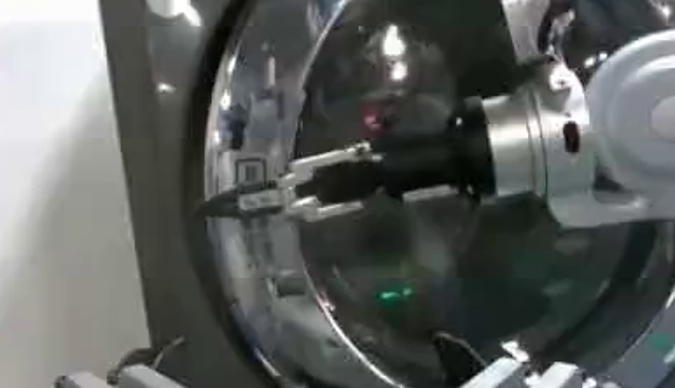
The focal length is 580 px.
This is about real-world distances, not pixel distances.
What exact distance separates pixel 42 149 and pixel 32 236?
0.20m

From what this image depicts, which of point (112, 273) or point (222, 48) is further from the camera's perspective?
point (112, 273)

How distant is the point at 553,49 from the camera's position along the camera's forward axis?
371 mm

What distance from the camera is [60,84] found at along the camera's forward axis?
1.26 metres

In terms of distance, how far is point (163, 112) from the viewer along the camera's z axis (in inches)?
20.23

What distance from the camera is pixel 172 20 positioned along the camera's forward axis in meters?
0.51

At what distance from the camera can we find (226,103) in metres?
0.50

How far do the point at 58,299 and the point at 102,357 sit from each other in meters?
0.16

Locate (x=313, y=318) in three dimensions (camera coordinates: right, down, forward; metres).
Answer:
(-0.021, 0.107, 0.491)

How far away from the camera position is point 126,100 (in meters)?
0.53

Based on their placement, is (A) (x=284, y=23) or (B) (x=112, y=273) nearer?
(A) (x=284, y=23)

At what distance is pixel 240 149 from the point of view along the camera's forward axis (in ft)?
1.62

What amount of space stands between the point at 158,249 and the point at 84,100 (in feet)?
2.90

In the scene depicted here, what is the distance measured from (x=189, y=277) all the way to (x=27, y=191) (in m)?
0.90

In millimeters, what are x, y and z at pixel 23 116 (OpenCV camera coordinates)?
(-702, -175, 1239)

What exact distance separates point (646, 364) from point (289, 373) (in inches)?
13.87

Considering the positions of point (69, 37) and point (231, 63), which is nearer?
point (231, 63)

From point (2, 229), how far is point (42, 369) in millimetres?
325

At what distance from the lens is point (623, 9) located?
0.57m

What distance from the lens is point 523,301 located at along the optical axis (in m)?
0.61

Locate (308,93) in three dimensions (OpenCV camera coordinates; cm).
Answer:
(-2.7, -8.8, 51.4)
